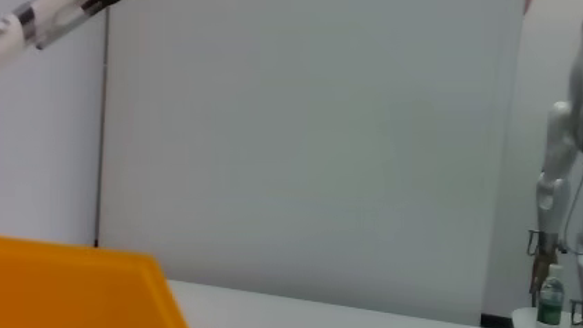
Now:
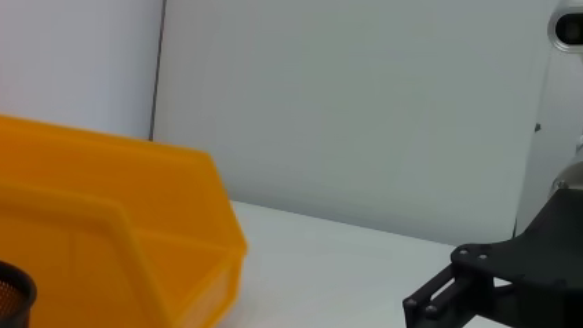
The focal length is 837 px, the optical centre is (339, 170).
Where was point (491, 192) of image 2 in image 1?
[457, 259]
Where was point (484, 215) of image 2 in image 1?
[452, 284]
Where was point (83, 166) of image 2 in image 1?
[15, 279]
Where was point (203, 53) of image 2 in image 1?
[149, 131]
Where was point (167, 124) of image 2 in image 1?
[114, 207]
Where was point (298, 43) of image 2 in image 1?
[248, 116]
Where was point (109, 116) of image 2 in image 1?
[50, 206]
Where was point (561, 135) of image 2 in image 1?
[521, 174]
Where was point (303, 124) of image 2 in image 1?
[258, 200]
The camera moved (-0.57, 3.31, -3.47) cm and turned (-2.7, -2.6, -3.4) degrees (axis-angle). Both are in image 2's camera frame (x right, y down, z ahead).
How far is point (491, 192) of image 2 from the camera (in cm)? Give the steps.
In image 1: (457, 259)
Lens distortion: small
With the camera's turn undone = (457, 259) rotated by (2.7, 2.6, 3.4) degrees = (491, 228)
Parallax in y = 228 − 192 = 36 px
Pixels from centre = 228 − 170 = 58 px
Depth = (focal length × move down − pixels from centre × move ahead) ÷ parallax = (837 × 3.31 − 58 × (-3.47)) ÷ 36 = (2770.47 − (-201.26)) ÷ 36 = 2971.73 ÷ 36 = 82.5 cm
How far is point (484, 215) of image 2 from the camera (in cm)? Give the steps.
In image 1: (452, 284)
Lens distortion: small
With the camera's turn undone = (452, 284) rotated by (2.7, 2.6, 3.4) degrees = (484, 252)
Parallax in y = 252 − 215 = 37 px
Pixels from centre = 252 − 170 = 82 px
Depth = (focal length × move down − pixels from centre × move ahead) ÷ parallax = (837 × 3.31 − 82 × (-3.47)) ÷ 37 = (2770.47 − (-284.54)) ÷ 37 = 3055.01 ÷ 37 = 82.6 cm
